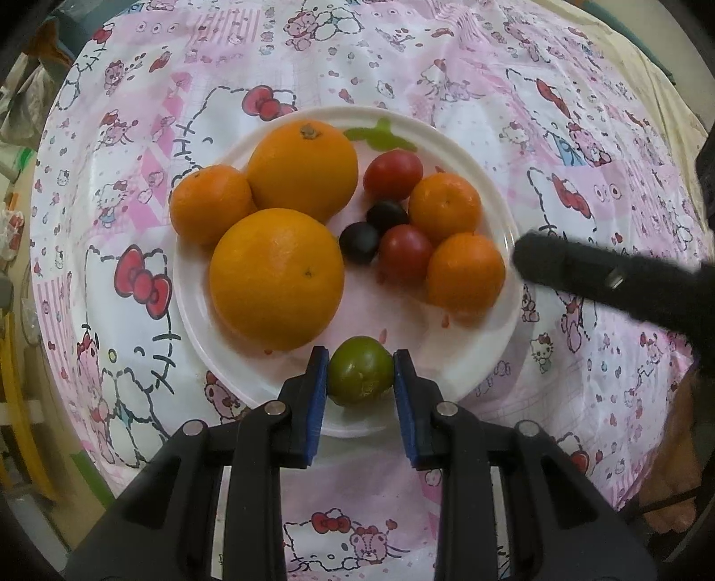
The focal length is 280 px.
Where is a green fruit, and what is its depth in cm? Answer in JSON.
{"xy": [361, 371], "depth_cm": 10.9}
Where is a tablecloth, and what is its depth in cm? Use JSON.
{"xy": [559, 148], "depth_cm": 19.1}
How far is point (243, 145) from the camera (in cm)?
14.6
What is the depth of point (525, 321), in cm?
15.6
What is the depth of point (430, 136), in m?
0.165
